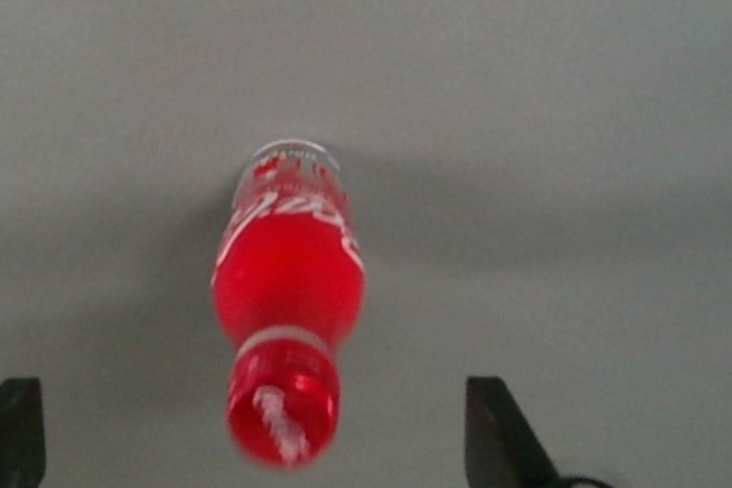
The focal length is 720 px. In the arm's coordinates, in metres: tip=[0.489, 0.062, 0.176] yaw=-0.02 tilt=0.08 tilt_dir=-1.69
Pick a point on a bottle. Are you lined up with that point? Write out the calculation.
Bottle: pixel (287, 272)
Where the gripper would land: (251, 351)
Gap right in the image ≈ 0.008 m
Gap up in the image ≈ 0.003 m
Image right, in the arm's axes = (cos(yaw), sin(yaw)) = (cos(-0.02), sin(-0.02)) = (1.000, -0.020)
Image up, in the arm's axes = (-sin(yaw), cos(yaw)) = (0.020, 1.000)
Move = gap right · image right + gap up · image up = 0.008 · (1.000, -0.020) + 0.003 · (0.020, 1.000) = (0.008, 0.003) m
Goal = tip + move = (0.489, 0.062) + (0.008, 0.003) = (0.497, 0.065) m
Distance to move = √(0.008² + 0.003²) = 0.009 m
Lined up (within 0.02 m)? 0.009 < 0.02, so yes
